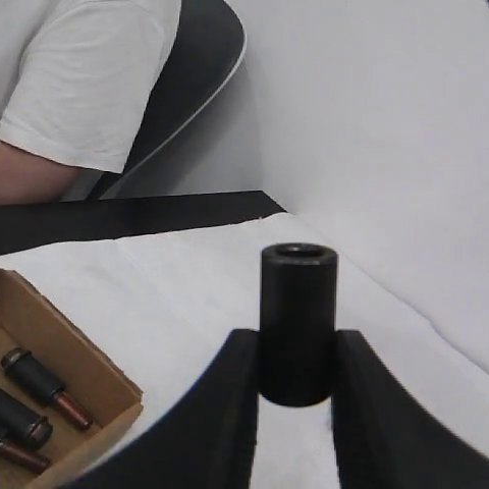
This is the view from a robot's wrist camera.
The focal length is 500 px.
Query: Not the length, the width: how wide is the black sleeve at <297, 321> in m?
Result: About 0.016 m across.
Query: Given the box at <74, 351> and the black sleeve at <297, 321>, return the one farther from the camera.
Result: Looks like the box.
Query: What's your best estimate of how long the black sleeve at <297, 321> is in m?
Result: About 0.036 m.
